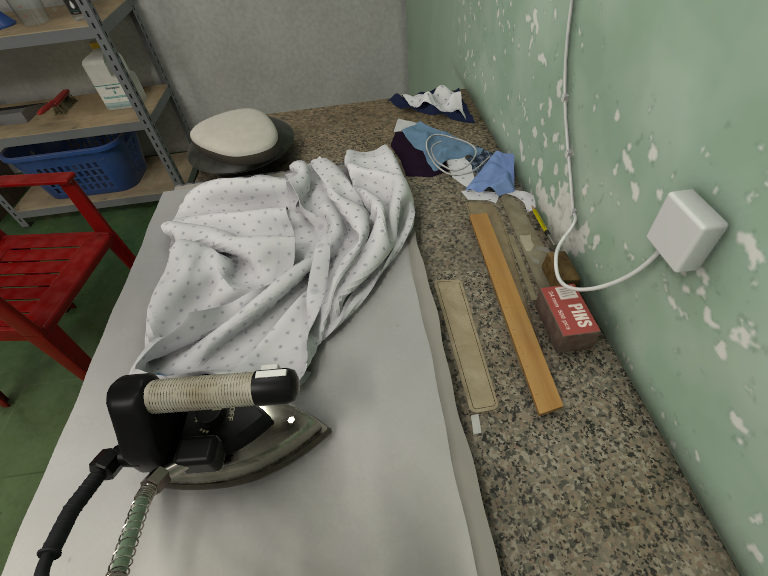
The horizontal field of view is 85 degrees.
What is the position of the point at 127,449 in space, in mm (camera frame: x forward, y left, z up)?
(402, 247, -156)

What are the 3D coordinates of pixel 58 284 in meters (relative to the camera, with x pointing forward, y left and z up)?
(1.265, 0.988, 0.011)

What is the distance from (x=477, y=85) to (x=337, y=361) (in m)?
0.810

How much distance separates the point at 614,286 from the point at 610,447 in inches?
7.90

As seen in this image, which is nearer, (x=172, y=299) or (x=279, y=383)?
(x=279, y=383)

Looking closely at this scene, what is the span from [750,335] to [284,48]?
2264 millimetres

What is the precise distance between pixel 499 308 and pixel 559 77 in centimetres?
35.2

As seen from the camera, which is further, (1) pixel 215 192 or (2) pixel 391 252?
(1) pixel 215 192

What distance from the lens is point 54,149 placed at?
2.252 meters

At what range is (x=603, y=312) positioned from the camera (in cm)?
58.0

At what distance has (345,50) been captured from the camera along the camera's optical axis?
2.109 metres

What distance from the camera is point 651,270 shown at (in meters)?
0.467

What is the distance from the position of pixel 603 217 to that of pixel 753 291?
22.7cm

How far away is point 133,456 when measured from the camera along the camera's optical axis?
0.404 m

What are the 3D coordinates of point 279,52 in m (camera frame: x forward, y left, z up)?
(2.083, 0.522, 1.177)

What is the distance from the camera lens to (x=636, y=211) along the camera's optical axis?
18.88 inches

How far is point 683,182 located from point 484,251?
317 millimetres

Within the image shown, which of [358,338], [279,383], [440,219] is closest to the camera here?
[279,383]

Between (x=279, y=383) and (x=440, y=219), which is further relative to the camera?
(x=440, y=219)

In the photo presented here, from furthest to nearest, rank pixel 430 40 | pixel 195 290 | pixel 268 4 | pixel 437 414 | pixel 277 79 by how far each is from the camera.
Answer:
pixel 277 79 → pixel 268 4 → pixel 430 40 → pixel 195 290 → pixel 437 414

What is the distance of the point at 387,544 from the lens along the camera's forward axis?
415 mm

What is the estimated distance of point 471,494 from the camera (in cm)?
44.1

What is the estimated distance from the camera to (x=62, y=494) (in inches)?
18.61
